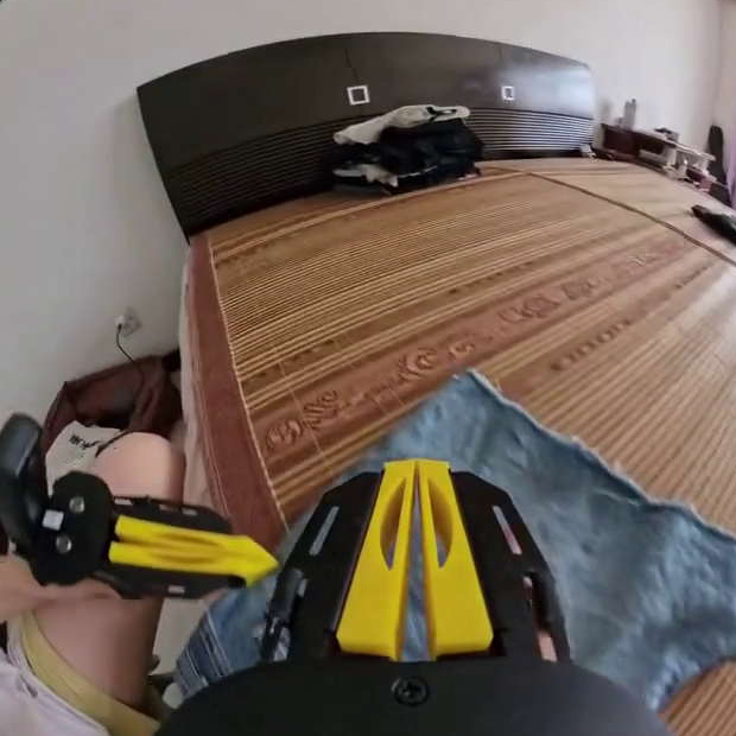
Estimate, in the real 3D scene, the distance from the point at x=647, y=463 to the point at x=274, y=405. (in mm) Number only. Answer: 508
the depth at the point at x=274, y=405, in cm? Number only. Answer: 48.0
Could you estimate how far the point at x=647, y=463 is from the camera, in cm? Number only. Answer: 29.4
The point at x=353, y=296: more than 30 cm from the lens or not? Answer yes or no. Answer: yes
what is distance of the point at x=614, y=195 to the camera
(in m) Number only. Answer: 1.007
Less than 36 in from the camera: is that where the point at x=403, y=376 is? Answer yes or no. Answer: yes
